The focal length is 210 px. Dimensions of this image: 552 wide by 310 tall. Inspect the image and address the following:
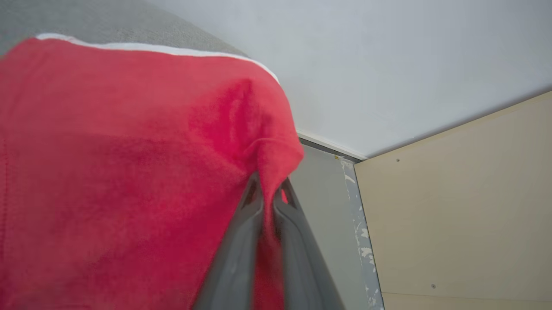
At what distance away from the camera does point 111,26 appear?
199mm

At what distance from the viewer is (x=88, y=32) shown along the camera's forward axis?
183mm

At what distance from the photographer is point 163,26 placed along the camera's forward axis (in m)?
0.236

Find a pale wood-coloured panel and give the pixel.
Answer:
(453,215)

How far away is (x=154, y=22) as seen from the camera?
0.761 ft

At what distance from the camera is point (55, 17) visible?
0.169 meters

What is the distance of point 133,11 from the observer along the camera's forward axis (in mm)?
221

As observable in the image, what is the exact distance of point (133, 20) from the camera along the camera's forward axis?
21.7 centimetres
